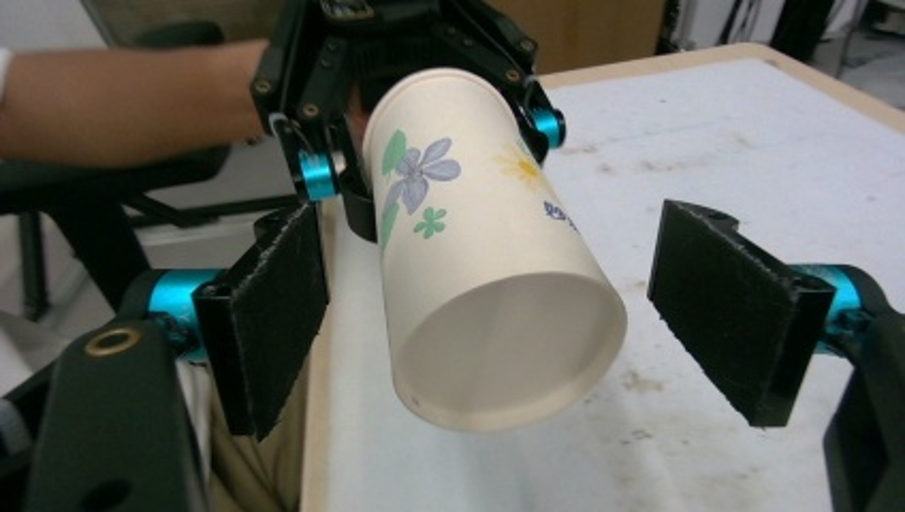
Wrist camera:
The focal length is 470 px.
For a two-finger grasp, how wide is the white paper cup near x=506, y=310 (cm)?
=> 4.2 cm.
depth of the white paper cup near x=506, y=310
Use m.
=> 0.086 m.
